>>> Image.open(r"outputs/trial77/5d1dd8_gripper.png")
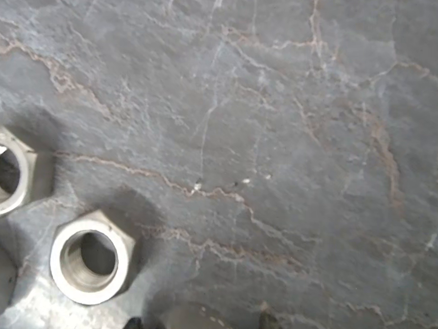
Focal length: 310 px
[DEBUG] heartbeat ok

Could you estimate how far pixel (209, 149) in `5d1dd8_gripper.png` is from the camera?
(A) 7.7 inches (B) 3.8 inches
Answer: (B) 3.8 inches
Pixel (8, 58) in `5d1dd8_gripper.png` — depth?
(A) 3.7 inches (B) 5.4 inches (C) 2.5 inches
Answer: (A) 3.7 inches
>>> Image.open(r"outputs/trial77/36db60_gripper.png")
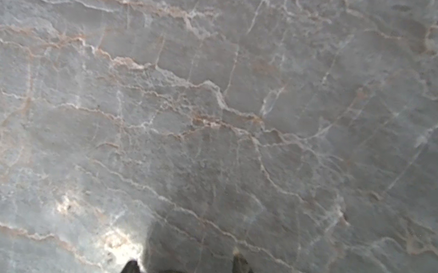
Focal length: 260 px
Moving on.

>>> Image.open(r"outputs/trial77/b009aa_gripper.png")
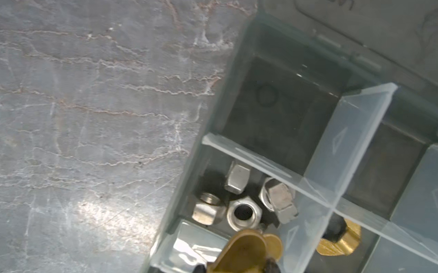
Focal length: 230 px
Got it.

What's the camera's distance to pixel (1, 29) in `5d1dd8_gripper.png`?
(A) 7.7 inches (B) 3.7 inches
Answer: (B) 3.7 inches
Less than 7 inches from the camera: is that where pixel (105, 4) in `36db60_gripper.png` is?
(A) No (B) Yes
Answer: (B) Yes
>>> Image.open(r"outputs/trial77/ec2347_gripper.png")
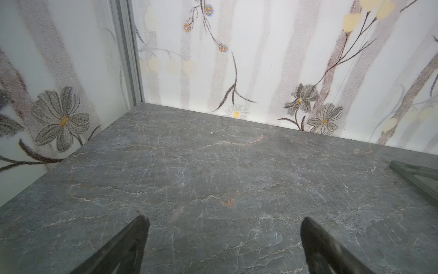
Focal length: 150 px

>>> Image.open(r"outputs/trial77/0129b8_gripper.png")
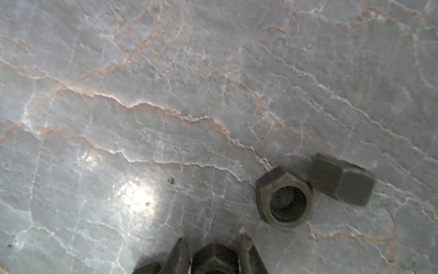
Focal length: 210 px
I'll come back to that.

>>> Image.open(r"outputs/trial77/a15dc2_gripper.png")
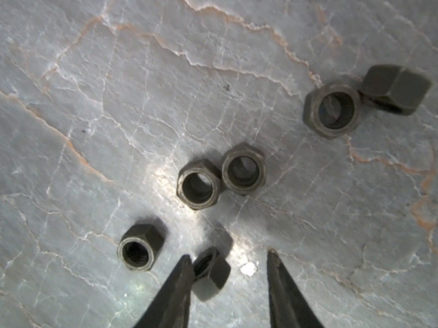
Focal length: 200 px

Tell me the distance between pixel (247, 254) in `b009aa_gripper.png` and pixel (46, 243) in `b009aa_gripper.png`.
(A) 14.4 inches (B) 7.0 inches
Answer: (B) 7.0 inches
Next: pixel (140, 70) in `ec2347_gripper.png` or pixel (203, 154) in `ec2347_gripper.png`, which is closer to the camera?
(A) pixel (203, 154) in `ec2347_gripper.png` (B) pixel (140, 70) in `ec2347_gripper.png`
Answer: (A) pixel (203, 154) in `ec2347_gripper.png`
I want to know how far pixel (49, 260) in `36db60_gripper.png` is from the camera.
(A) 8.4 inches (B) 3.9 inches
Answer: (B) 3.9 inches
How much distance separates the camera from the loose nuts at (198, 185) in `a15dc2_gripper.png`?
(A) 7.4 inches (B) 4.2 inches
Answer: (B) 4.2 inches
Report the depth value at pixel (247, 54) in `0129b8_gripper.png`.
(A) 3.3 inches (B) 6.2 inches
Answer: (A) 3.3 inches
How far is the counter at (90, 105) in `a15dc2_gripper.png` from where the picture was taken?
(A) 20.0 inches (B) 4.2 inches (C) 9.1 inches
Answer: (B) 4.2 inches
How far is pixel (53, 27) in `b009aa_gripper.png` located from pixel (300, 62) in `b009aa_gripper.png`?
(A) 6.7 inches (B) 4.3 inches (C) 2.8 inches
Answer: (A) 6.7 inches
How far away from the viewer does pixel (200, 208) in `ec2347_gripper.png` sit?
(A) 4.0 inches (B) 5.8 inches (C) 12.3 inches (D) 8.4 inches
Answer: (D) 8.4 inches
